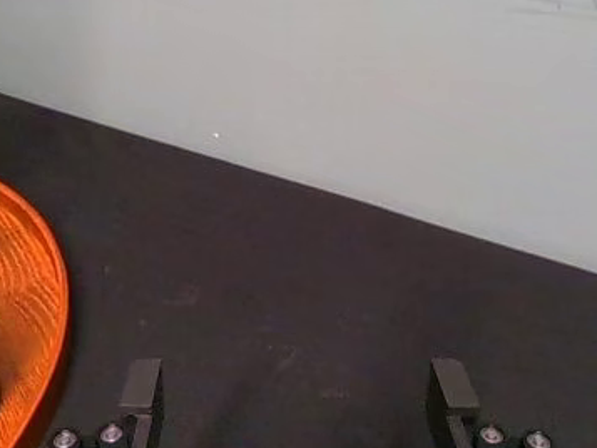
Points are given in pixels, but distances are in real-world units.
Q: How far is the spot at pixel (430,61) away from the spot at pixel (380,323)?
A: about 153 mm
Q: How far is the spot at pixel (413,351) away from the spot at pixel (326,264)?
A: about 76 mm
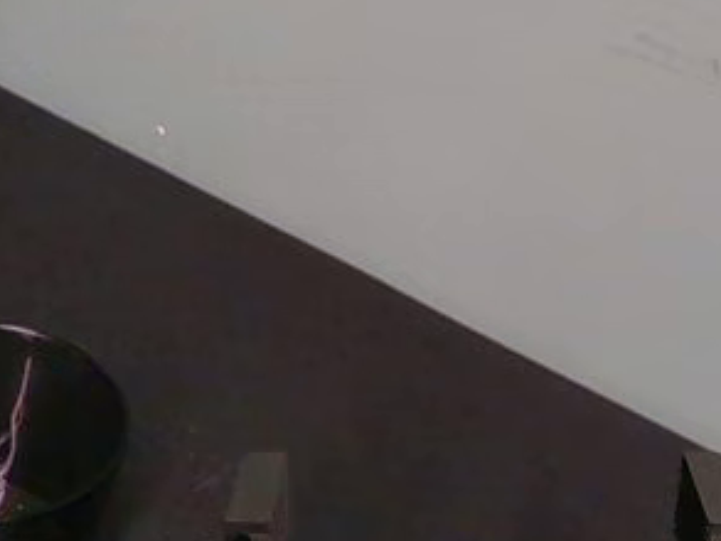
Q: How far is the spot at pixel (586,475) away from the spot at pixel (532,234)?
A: about 104 mm
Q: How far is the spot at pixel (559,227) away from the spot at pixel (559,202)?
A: about 11 mm
